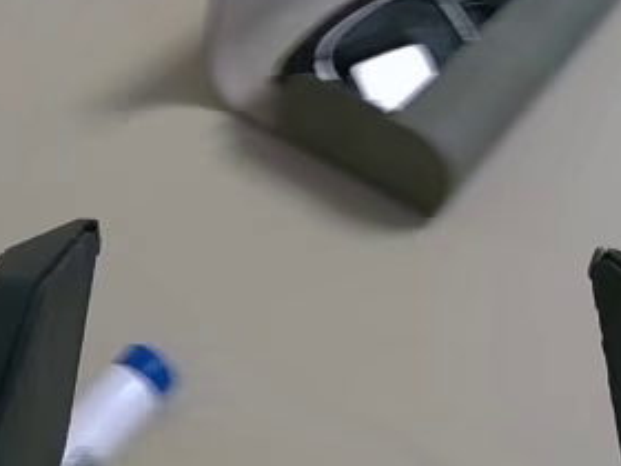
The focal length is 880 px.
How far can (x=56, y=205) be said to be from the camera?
0.246 meters

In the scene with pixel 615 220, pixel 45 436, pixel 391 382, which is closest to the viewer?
pixel 45 436

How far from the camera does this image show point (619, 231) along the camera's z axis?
258 millimetres

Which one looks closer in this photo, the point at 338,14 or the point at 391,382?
the point at 391,382

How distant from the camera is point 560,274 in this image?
246 millimetres

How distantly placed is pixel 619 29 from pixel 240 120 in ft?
0.501

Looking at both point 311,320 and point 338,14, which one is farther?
point 338,14

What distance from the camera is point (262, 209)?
0.824 feet

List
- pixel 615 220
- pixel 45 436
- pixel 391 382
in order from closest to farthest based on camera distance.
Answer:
pixel 45 436, pixel 391 382, pixel 615 220

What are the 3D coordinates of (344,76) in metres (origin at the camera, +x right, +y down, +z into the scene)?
(0.010, -0.045, 0.253)

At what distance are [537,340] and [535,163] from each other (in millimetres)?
68

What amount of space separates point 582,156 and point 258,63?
0.107 metres

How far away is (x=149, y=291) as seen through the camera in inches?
9.04

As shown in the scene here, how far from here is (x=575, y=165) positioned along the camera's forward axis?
275 mm

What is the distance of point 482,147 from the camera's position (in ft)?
0.827

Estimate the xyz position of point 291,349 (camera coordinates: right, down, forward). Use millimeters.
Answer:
(-5, 30, 222)

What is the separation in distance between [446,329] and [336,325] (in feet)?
0.095

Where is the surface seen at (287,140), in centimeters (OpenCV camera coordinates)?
(-0.7, -2.8, 26.6)

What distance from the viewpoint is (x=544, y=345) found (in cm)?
22.9

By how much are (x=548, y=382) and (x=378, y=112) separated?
83mm

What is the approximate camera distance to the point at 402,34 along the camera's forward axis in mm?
269

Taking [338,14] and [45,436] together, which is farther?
[338,14]

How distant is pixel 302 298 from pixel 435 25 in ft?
0.327
